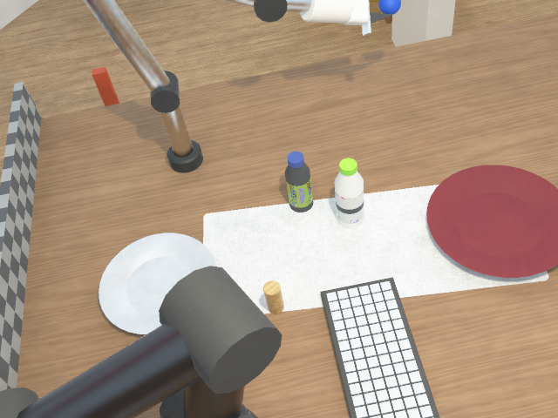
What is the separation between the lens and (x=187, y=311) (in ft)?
2.379

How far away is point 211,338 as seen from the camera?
0.699 m

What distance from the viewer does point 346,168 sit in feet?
3.673

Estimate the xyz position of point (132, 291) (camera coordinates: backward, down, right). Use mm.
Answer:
(-1183, 150, -268)

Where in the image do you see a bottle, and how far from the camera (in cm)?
[298, 183], 119.6 cm

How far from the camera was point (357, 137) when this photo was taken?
137.7cm

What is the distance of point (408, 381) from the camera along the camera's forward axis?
1002 mm

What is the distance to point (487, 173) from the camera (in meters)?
1.250

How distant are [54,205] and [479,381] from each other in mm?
894

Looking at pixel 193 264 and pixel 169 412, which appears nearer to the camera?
pixel 169 412

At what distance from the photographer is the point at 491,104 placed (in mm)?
1394

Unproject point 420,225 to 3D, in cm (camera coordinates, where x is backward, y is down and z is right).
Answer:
(-121.1, 3.0, 26.5)

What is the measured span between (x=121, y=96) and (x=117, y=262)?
64.57 inches

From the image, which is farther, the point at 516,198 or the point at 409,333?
the point at 516,198

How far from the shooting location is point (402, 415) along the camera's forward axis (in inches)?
38.16

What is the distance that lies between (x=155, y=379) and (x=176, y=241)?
1.726 feet

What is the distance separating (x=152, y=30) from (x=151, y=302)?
6.940 ft
